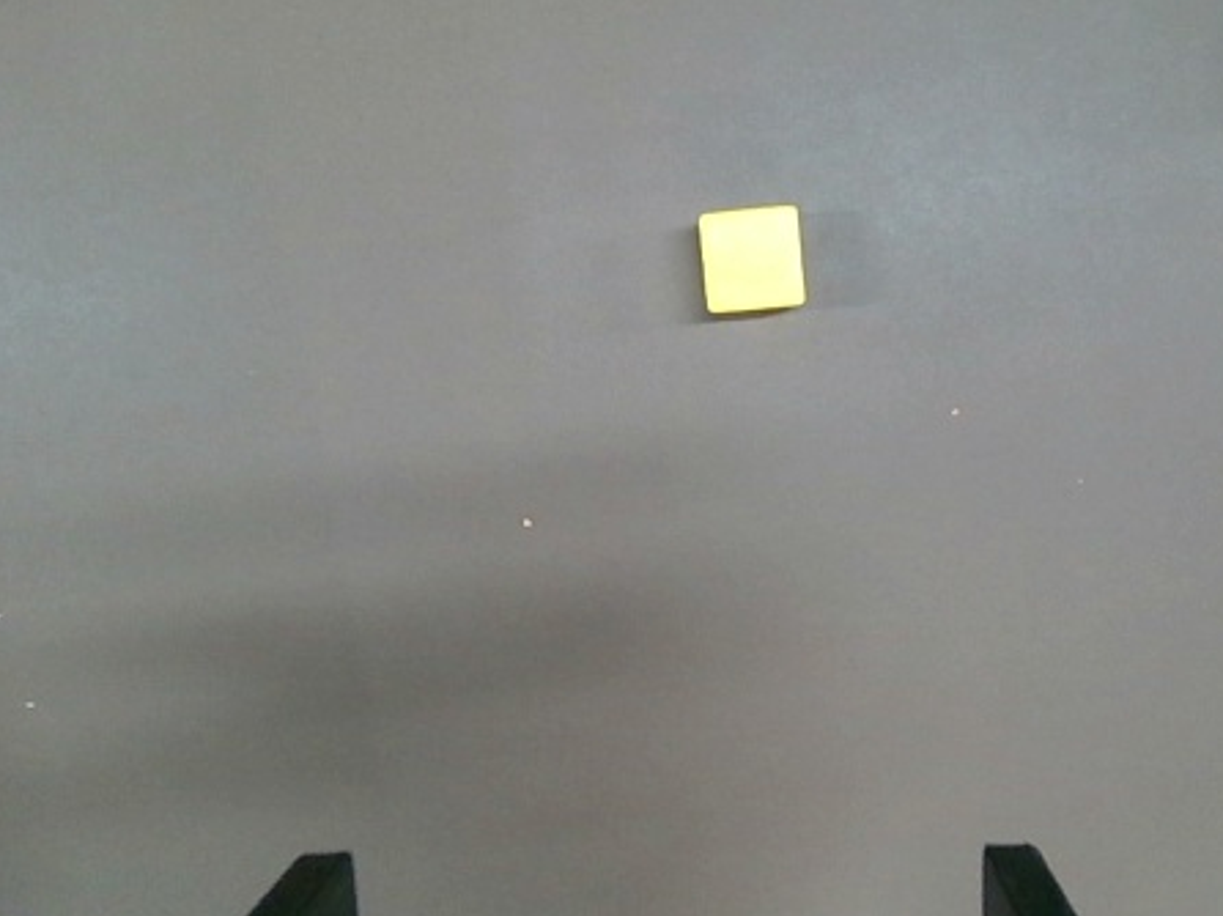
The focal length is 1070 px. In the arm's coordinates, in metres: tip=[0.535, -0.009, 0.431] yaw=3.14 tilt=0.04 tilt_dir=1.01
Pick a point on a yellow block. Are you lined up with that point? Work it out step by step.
Yellow block: at (749, 245)
Where the gripper would land: (732, 470)
Gap right in the picture ≈ 0.011 m
Gap up in the picture ≈ 0.119 m
Picture right, in the arm's axes = (cos(yaw), sin(yaw)) = (cos(3.14), sin(3.14)) = (-1.000, 0.002)
Picture up, in the arm's axes = (-sin(yaw), cos(yaw)) = (-0.002, -1.000)
Move = gap right * picture right + gap up * picture up = 0.011 * (-1.000, 0.002) + 0.119 * (-0.002, -1.000) = (-0.011, -0.119) m
Target = tip + move = (0.535, -0.009) + (-0.011, -0.119) = (0.524, -0.128) m
Length of the move = sqrt((-0.011)^2 + (-0.119)^2) = 0.120 m
Lined up (within 0.02 m)? 0.120 >= 0.02, so no
